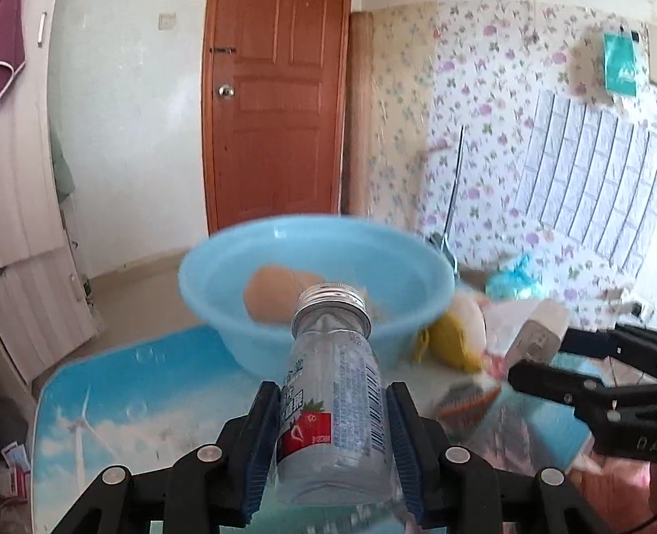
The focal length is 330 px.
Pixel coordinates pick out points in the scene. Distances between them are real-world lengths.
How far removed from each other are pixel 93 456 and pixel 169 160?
1484 mm

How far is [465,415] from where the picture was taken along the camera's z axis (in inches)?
8.44

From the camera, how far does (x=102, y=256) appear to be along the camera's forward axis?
132.1 cm

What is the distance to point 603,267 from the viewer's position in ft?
3.303

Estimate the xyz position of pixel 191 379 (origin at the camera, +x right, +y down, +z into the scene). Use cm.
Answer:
(-12.7, 10.1, 27.3)

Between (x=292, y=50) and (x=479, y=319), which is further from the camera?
(x=292, y=50)

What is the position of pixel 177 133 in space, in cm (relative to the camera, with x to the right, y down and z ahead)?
(-70.5, -64.6, 135.3)

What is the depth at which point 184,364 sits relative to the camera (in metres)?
0.292

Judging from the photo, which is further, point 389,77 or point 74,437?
point 389,77

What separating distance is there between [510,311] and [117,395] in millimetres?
429

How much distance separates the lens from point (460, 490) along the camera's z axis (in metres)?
0.056

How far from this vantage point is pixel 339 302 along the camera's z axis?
0.143 m

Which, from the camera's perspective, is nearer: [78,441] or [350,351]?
[350,351]

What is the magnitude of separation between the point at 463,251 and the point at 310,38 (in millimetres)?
1436

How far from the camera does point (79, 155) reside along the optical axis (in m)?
1.077

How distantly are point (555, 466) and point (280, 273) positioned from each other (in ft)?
0.870

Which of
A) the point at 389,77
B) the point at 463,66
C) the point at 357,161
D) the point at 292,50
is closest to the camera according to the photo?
the point at 463,66

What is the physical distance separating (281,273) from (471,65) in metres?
1.582

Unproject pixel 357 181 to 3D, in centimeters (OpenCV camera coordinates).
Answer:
(17.7, -51.9, 195.1)

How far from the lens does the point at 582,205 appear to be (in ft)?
3.403

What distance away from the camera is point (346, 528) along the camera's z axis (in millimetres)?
157

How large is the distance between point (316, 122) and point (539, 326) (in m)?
1.858

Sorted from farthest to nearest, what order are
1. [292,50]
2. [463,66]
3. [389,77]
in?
[389,77] > [292,50] > [463,66]
